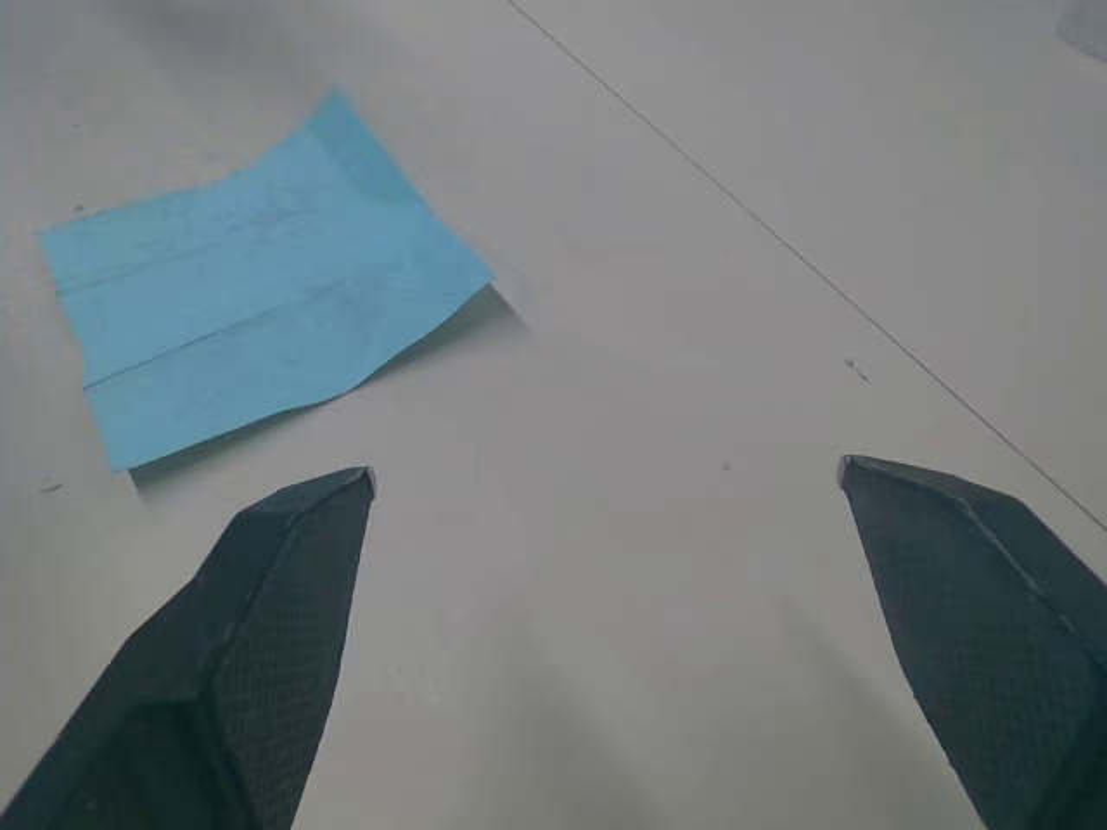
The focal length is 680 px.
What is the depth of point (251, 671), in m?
0.06
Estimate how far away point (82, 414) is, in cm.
21.6
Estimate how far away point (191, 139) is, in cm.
29.3
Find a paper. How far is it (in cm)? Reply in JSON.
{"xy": [229, 303], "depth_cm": 23.8}
